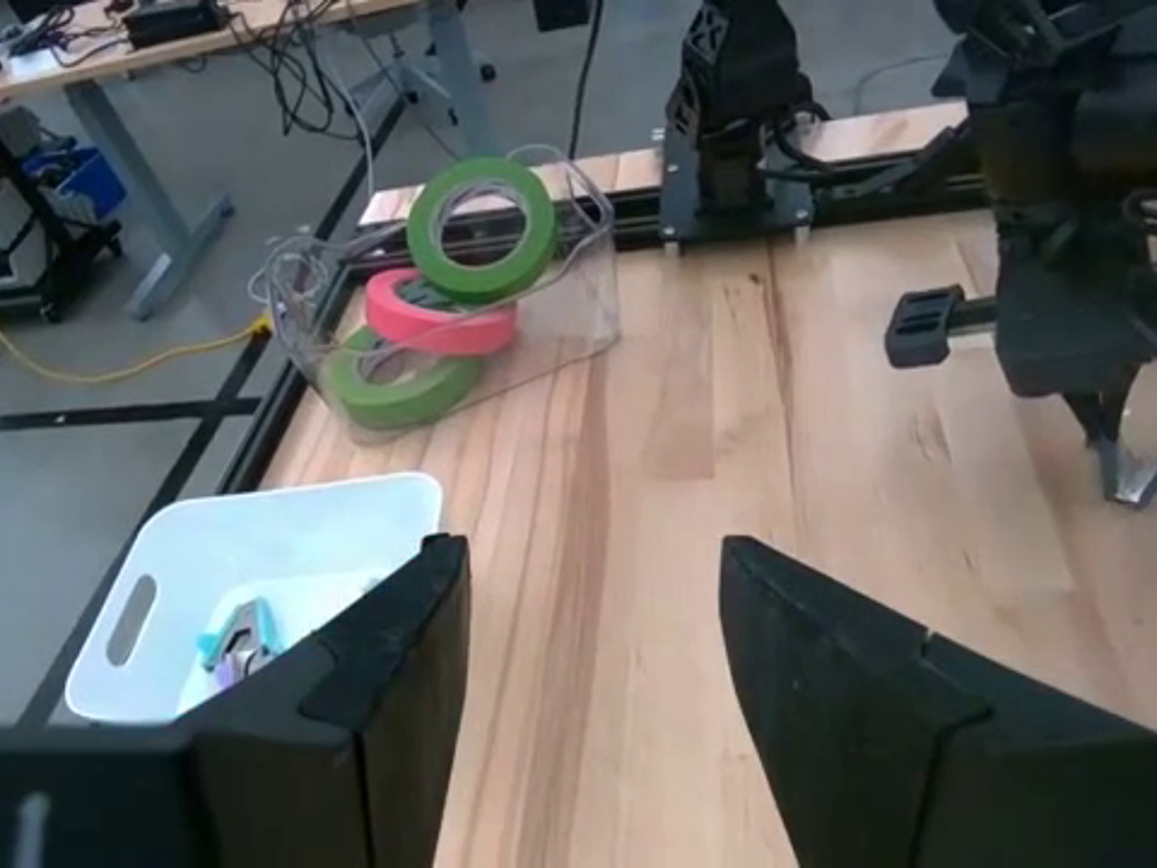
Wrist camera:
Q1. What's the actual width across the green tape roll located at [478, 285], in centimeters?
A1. About 11.7 cm

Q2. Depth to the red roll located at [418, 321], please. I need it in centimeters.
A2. About 58.2 cm

